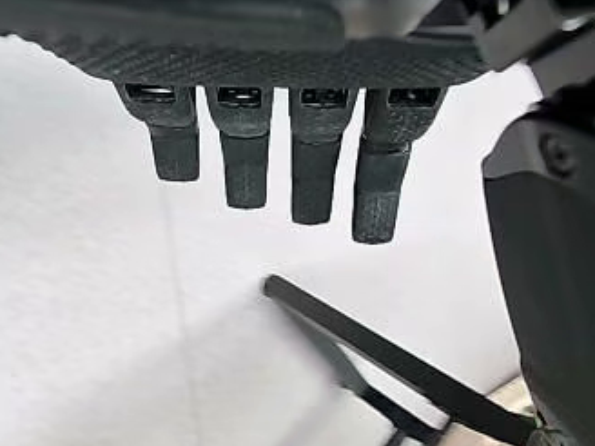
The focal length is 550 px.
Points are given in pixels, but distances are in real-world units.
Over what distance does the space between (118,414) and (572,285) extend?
0.661m

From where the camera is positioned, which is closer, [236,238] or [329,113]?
[329,113]

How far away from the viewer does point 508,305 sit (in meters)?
0.090

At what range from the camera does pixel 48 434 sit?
59.1 cm

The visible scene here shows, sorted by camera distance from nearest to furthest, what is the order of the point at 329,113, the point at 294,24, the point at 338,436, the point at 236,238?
the point at 294,24 → the point at 329,113 → the point at 236,238 → the point at 338,436

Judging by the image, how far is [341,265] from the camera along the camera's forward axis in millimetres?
811

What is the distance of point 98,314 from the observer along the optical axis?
0.595 m

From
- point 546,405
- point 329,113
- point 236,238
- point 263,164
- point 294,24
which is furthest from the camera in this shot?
point 236,238

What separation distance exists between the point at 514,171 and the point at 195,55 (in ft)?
0.157

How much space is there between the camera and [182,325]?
0.667m

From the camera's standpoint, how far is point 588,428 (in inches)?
3.05

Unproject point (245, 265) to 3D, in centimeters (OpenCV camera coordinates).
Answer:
(-6.7, 5.4, 70.4)

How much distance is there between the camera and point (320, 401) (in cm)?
86.8

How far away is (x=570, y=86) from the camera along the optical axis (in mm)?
65

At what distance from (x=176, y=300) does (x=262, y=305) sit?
13.1 cm

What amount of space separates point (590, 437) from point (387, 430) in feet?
3.355

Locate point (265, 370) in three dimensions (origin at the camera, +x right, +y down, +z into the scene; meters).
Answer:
(-0.045, 0.211, 0.773)

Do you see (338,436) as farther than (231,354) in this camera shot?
Yes

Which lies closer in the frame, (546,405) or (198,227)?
(546,405)

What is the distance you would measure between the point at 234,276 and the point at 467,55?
2.077 feet

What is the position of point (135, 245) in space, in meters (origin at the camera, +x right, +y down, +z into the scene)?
(-0.181, 0.024, 0.602)

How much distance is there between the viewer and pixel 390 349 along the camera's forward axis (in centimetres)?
59.0

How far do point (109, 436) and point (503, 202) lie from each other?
66.9 centimetres
